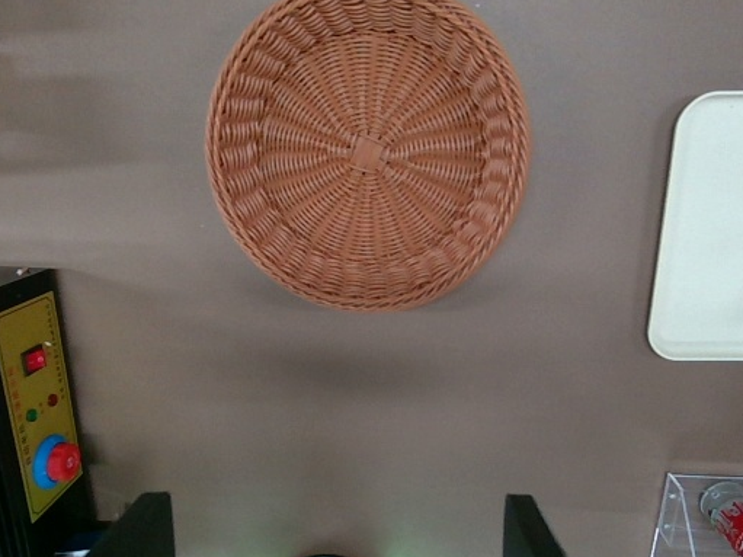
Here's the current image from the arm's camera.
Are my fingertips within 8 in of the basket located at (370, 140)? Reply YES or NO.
NO.
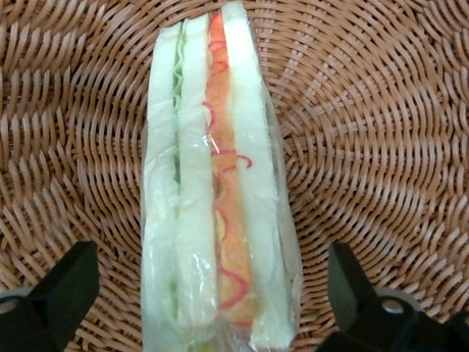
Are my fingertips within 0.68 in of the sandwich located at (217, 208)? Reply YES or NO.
NO.
